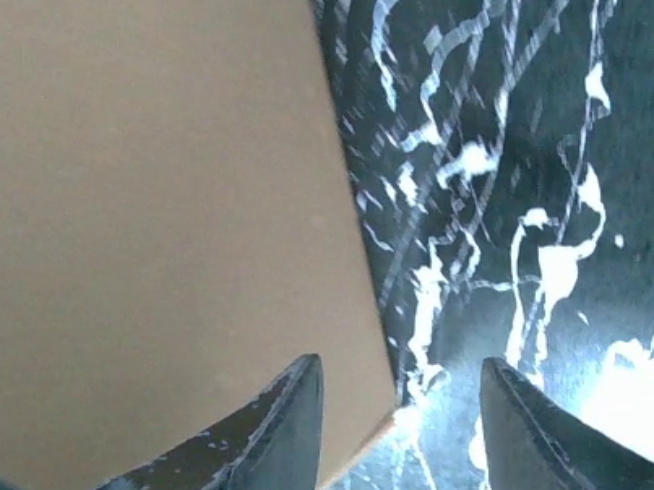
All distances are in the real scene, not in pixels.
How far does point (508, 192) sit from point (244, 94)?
0.305 ft

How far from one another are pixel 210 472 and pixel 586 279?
164 millimetres

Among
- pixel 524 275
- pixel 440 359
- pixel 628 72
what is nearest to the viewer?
pixel 628 72

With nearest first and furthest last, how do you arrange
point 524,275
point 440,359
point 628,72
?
point 628,72
point 524,275
point 440,359

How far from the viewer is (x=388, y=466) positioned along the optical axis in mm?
258

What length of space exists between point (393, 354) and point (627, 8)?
0.479 feet

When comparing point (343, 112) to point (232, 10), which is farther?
point (343, 112)

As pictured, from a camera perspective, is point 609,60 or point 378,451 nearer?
point 609,60

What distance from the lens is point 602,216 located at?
7.99 inches

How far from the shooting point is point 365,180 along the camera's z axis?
0.242 meters

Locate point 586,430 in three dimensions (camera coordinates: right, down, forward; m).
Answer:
(0.040, 0.028, 0.092)

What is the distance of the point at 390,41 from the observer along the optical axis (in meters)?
0.228

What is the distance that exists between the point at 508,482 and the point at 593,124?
136 millimetres

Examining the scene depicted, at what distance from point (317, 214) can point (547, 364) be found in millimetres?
98

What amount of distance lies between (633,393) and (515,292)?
0.177ft

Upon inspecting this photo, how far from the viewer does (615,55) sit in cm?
19.4

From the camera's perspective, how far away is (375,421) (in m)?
0.243

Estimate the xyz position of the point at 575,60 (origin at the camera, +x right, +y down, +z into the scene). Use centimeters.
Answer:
(8.0, -5.9, 20.0)

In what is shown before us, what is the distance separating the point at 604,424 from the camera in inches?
8.39

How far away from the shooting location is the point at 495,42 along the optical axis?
0.692 ft

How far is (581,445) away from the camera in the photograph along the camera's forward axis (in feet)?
0.280

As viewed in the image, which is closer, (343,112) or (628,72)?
(628,72)

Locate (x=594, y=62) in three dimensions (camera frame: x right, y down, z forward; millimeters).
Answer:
(85, -58, 197)
